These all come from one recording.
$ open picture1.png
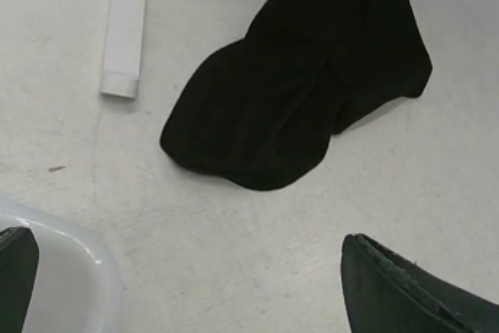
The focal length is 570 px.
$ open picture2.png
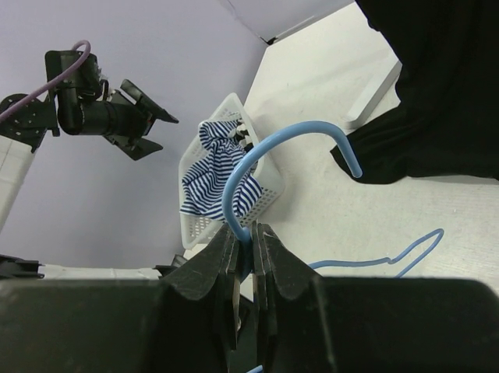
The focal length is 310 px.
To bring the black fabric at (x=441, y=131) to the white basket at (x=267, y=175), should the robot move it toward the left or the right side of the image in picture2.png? left
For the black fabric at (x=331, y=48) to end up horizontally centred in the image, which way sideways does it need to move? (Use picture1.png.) left
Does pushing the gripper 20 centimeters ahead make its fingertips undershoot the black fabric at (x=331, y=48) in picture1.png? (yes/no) yes
